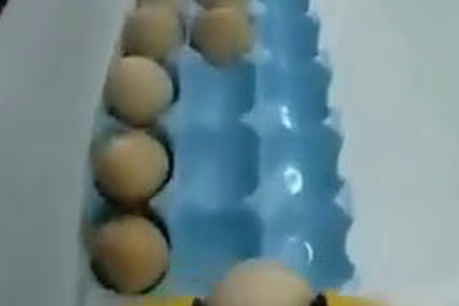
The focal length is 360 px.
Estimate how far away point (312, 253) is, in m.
0.182
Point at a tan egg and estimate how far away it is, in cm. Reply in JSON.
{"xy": [260, 305], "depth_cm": 10.4}
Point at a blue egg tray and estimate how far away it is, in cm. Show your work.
Position in the image: (252, 189)
Edge pixels: (161, 138), (339, 132)
Span in the image = sqrt((339 - 161)**2 + (138 - 132)**2) = 178 px
Actual span ~ 10.1 cm
Depth = focal length * actual span / span in the image = 360 * 10.1 / 178 = 20.4 cm
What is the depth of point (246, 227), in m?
0.180
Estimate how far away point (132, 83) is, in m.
0.194
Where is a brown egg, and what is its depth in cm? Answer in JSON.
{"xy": [129, 159], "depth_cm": 17.3}
